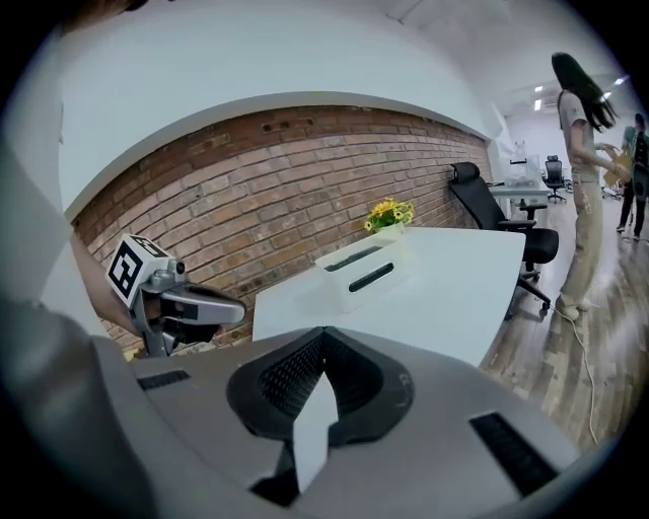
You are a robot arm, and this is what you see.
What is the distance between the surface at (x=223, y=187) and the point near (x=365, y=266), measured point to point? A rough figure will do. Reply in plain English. About 0.57m apart.
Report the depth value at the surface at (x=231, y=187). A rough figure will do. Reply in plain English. 0.50m or so.
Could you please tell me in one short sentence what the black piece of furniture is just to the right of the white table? It is a black office chair.
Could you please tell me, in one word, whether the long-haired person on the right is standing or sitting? Standing
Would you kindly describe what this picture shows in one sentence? A fisheye view from a gripper shows a white table with a white slotted box and yellow flowers beside a brick wall, with another gripper on the left and an office area with people and chairs on the right.
